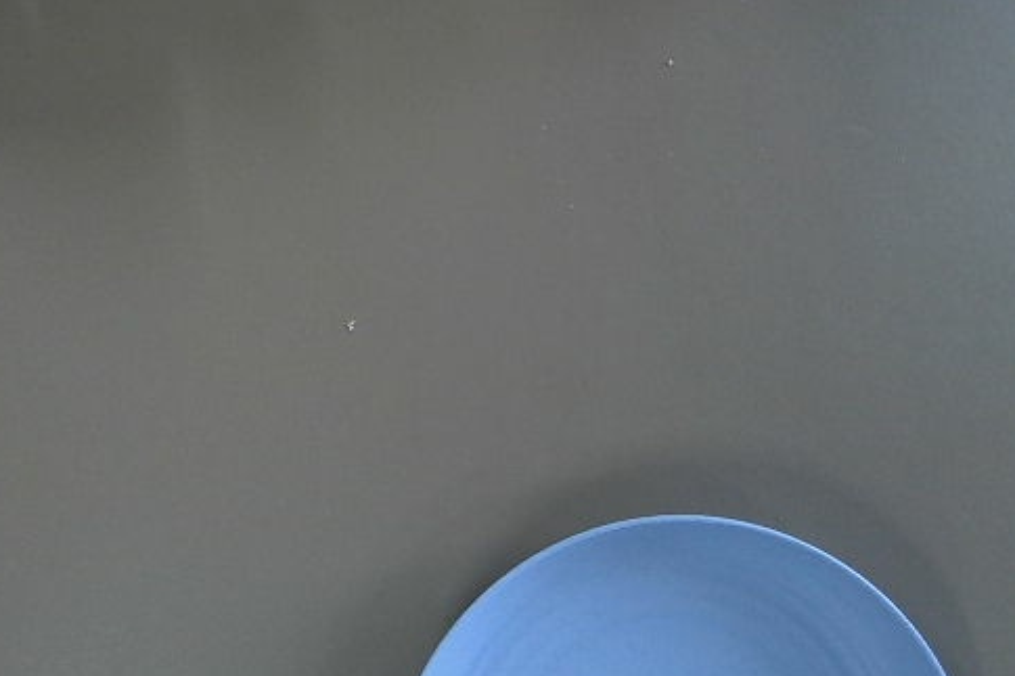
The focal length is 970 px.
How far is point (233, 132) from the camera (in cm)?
40.5
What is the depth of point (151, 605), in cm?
39.6
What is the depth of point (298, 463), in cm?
39.9
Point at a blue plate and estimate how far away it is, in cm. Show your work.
Position in the image: (691, 651)
Edges: (442, 640), (926, 640)
Size in the image = 926 - 442 = 484 px
Physical size ≈ 18.4 cm
Depth = focal length × physical size / size in the image = 970 × 18.4 / 484 = 36.9 cm
